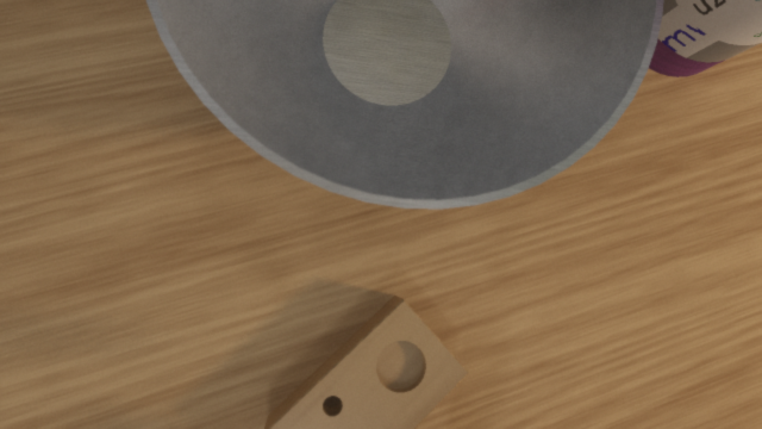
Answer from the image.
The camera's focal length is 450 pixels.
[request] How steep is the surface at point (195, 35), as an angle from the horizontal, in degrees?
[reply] 57 degrees.
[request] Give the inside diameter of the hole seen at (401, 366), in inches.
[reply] 0.7 in.
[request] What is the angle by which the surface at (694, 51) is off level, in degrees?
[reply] 90 degrees.
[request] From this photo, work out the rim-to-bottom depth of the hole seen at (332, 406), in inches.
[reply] 0.4 in.
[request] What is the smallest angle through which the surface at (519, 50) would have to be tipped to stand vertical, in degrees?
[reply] 41 degrees.
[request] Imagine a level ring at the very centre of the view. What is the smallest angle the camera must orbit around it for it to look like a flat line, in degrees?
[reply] 80 degrees.
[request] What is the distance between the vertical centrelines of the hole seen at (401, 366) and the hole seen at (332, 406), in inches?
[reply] 1.0 in.
